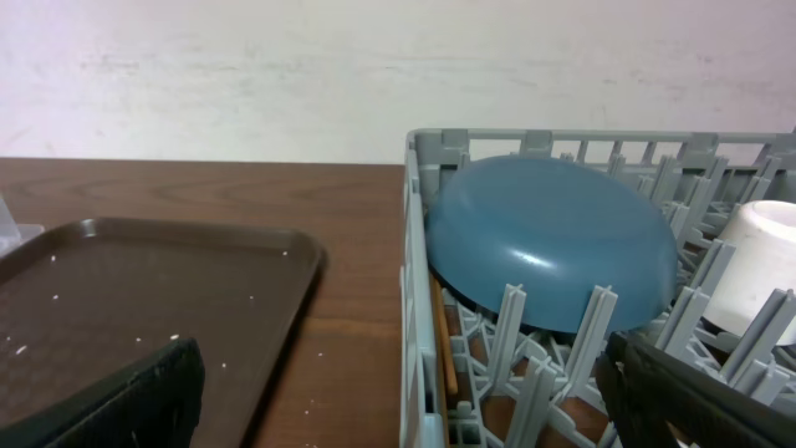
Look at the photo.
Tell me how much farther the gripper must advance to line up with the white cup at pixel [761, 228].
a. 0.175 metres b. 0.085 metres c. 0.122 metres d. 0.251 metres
a
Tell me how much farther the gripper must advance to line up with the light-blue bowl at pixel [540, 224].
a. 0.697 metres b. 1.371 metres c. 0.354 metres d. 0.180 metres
d
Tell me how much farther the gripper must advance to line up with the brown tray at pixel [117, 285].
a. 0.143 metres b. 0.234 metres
b
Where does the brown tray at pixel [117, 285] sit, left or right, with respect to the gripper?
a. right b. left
b
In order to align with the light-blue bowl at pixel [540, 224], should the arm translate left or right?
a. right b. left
a
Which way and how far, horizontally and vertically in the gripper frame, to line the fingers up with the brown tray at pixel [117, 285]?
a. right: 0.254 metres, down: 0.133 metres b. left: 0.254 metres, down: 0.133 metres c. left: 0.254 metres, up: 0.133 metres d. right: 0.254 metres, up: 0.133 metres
b
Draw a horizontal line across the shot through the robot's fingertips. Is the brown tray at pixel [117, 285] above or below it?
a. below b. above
b
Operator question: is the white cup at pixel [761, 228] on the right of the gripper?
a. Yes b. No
a
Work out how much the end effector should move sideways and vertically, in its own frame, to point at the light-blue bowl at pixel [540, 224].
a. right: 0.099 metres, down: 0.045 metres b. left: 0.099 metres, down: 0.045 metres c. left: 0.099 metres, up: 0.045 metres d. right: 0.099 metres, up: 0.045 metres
a
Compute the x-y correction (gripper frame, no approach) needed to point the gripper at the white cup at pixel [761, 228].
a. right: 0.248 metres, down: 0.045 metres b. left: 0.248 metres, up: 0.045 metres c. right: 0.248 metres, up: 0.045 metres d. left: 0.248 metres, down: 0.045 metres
a
